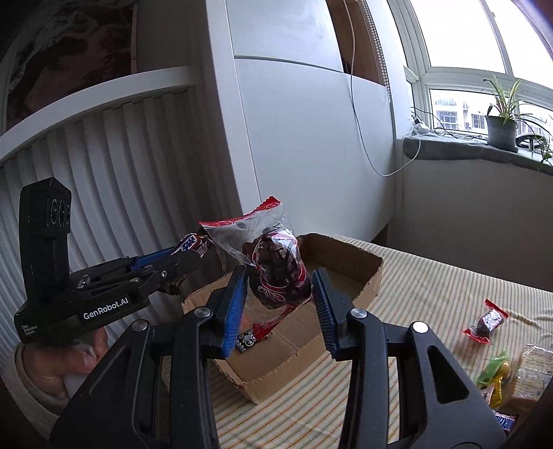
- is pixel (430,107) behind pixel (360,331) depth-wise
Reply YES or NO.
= YES
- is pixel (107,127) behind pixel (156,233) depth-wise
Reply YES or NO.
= NO
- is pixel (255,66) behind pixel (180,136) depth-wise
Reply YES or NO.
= NO
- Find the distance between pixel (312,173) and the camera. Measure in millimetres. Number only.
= 396
